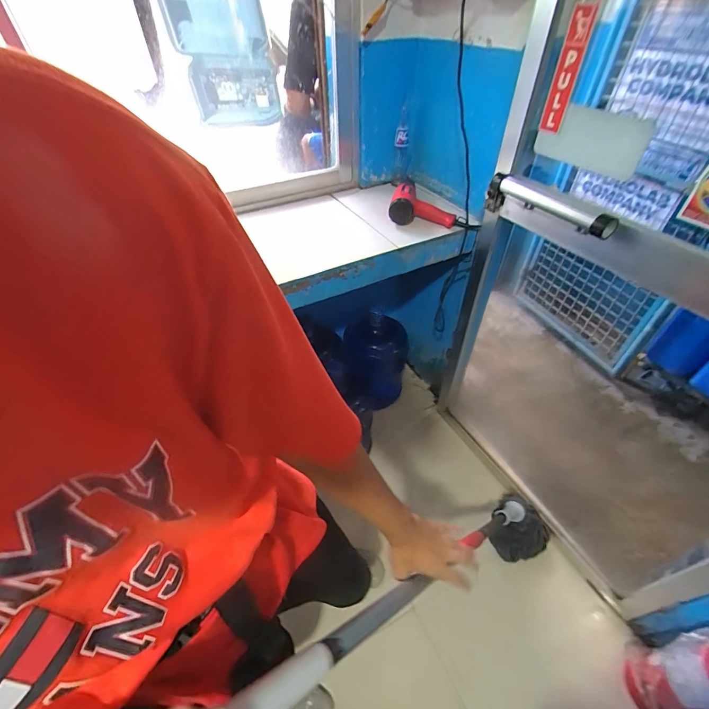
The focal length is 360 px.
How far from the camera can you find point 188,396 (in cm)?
20.1

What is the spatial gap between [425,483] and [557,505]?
1.591 feet

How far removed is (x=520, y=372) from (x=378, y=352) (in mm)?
847

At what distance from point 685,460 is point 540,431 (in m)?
0.628

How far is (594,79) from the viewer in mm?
1468

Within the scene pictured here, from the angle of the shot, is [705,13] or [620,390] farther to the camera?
[620,390]

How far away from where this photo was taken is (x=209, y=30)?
2.691 ft

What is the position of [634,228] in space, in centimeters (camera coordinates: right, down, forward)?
(51.8, -23.4, 66.6)

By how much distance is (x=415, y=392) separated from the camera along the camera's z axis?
5.660 ft

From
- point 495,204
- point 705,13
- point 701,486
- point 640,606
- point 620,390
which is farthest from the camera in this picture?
point 620,390

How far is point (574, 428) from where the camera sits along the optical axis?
1567 mm

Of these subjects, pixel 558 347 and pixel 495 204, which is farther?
pixel 558 347

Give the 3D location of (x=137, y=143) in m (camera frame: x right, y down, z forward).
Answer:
(-0.083, -0.081, 0.138)

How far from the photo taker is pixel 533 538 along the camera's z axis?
1184 millimetres

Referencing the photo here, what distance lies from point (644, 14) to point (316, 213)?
143.4 cm

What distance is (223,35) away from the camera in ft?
2.741

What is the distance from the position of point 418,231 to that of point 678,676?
1.263 m

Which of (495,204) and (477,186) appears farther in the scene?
(477,186)

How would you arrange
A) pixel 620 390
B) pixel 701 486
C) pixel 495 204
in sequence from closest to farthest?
pixel 495 204 < pixel 701 486 < pixel 620 390

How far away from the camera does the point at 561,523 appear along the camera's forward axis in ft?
4.292

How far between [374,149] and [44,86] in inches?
47.71

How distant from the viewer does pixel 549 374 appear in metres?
1.780

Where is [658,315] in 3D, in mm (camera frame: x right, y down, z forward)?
(1298, -168, 1535)
